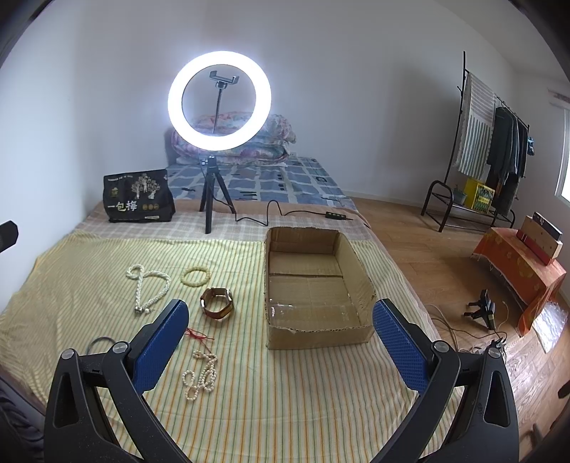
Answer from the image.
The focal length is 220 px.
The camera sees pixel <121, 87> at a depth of 22.1in.
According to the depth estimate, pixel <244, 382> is 9.6in from the camera.
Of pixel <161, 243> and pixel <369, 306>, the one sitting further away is pixel <161, 243>.
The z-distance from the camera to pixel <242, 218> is 24.8in.
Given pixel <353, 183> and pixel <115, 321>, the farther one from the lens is pixel <353, 183>.
